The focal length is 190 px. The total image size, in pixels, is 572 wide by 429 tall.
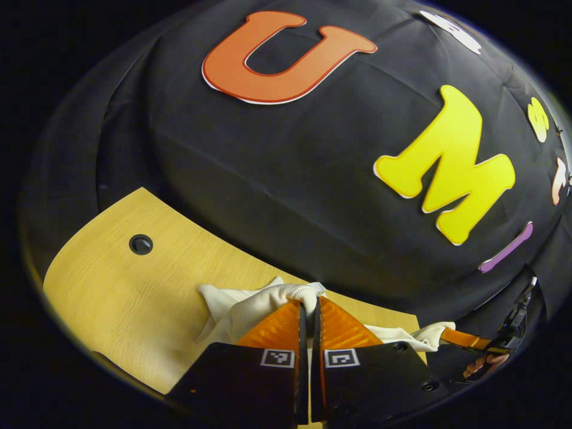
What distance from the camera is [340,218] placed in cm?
36.7

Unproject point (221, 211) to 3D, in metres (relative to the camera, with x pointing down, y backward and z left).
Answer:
(-0.009, -0.410, 0.144)

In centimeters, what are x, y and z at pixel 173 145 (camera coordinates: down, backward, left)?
(-16.7, -33.7, 25.1)

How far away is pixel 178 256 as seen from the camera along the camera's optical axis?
341mm

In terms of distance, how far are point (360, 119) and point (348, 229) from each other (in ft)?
0.806

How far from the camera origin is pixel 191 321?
25.0 cm

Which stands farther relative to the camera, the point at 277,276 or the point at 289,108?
the point at 277,276

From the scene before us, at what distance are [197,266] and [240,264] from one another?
0.105 metres

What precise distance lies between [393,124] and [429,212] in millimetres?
217

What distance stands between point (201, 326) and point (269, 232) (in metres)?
0.265

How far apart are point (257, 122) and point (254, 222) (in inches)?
9.14

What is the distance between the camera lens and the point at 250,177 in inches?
14.05

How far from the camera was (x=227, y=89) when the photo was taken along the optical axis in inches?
10.59

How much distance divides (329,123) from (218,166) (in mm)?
227

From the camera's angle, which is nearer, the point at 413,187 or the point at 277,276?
the point at 413,187

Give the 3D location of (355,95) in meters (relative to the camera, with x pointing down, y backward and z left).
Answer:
(-0.229, -0.246, -0.106)

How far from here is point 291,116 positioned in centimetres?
28.7

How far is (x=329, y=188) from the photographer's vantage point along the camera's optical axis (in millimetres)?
341

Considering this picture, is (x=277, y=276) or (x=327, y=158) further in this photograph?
(x=277, y=276)

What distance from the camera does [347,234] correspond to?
382 mm

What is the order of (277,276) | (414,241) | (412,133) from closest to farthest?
(412,133) < (414,241) < (277,276)

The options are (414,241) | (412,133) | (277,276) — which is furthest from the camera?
(277,276)

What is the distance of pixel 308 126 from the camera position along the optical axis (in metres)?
0.292
